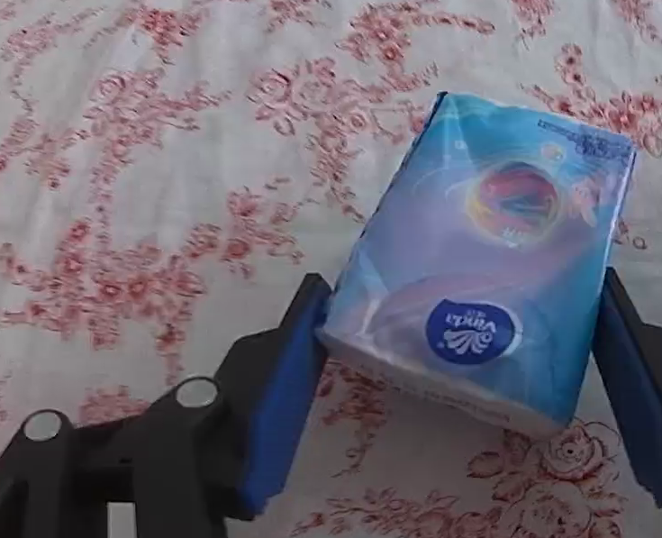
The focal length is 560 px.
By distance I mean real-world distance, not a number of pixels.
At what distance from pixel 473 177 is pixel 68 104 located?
184 mm

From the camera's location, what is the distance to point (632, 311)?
0.304 feet

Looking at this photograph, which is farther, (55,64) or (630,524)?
(55,64)

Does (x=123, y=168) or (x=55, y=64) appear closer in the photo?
(x=123, y=168)

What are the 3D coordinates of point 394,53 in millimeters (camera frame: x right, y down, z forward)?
(22, -79, 192)

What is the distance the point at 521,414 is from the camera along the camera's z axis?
0.319ft

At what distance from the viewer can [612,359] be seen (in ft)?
0.309

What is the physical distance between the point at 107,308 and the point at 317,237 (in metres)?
0.069

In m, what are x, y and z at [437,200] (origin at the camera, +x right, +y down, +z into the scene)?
(0.023, -0.015, 0.116)

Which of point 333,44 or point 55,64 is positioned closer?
point 333,44

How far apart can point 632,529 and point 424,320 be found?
0.232 feet

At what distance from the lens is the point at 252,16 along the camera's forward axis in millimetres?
220

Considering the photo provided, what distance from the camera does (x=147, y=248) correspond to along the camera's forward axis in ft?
0.553

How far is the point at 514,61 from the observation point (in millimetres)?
179

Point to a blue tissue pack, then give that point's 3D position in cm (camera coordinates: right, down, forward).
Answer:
(480, 259), at (3.0, -0.2, 10.8)

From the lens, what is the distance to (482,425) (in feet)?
0.409

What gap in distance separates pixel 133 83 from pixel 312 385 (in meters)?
0.162

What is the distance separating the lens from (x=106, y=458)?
0.261 feet

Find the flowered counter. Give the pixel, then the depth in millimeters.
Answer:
(106,105), 208 millimeters
